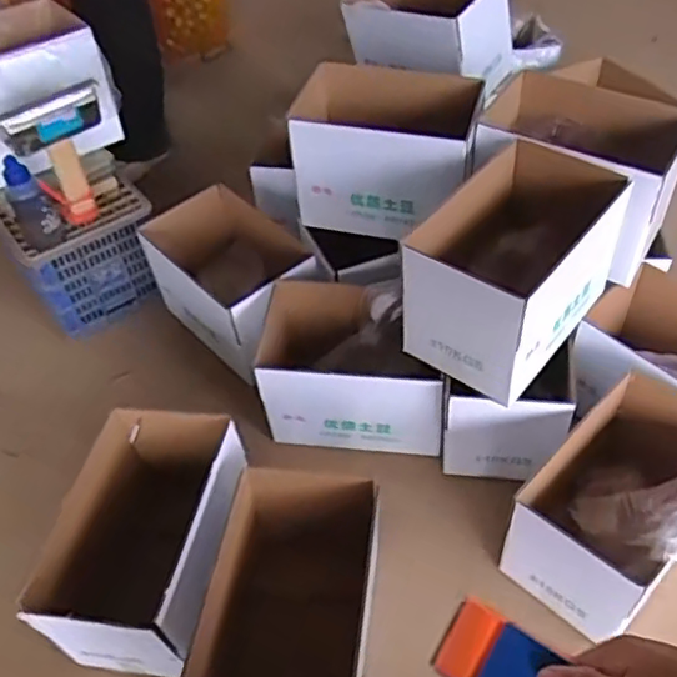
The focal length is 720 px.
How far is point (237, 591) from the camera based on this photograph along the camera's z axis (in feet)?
4.158

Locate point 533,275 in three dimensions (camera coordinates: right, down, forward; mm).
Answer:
(421, -136, 1540)

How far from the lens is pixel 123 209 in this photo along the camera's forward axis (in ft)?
6.297

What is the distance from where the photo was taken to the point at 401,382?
4.736ft

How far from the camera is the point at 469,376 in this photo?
54.70 inches

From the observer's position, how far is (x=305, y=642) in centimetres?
126.9

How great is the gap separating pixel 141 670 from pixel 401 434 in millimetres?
690

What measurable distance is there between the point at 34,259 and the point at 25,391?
35.6cm

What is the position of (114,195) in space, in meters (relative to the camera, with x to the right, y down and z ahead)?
(-0.581, -0.372, 1.906)

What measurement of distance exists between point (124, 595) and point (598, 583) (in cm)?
90.0

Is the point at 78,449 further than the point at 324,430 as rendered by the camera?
Yes

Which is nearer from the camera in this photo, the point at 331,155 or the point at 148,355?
the point at 331,155

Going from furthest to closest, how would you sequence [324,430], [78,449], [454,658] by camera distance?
1. [78,449]
2. [324,430]
3. [454,658]

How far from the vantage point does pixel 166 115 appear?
8.856 ft

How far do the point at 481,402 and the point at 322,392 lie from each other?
33.2 centimetres

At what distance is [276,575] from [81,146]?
47.99 inches

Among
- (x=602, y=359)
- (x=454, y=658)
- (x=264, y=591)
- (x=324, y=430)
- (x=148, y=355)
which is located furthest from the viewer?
(x=148, y=355)

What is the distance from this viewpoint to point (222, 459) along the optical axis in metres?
1.345

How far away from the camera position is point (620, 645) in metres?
0.489

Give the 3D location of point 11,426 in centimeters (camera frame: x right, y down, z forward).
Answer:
(-80.6, 21.7, 182.8)

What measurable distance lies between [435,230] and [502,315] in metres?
0.355

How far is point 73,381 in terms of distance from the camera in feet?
6.554

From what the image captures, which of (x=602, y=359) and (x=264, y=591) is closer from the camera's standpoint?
(x=264, y=591)
